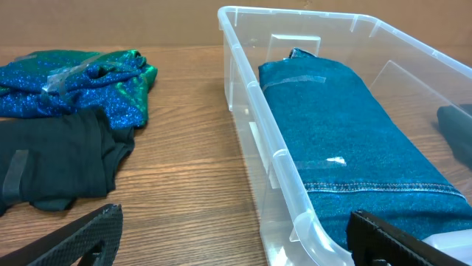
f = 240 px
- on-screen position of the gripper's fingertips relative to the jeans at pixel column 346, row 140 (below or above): below
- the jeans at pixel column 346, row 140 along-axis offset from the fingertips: 173 millimetres
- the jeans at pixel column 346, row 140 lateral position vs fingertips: right 127 millimetres
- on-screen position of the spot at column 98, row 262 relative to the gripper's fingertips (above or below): below
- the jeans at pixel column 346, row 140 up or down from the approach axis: down
